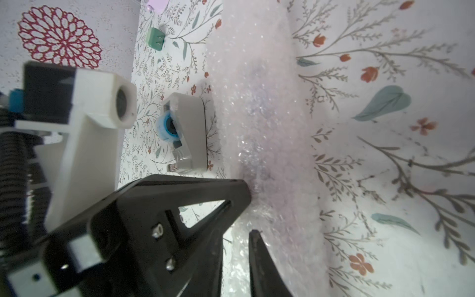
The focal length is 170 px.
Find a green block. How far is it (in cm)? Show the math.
Location: (155, 36)
Opposite edges: (146, 35), (163, 41)
Size in the image = √((163 - 146)² + (41 - 35)²) = 18 px
Actual size ≈ 4.1 cm
Distance from the camera = focal length · actual size / size in the image = 170 · 4.1 / 18 = 38.7 cm
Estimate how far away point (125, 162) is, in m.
0.545
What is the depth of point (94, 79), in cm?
9.3
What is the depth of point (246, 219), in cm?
13.4
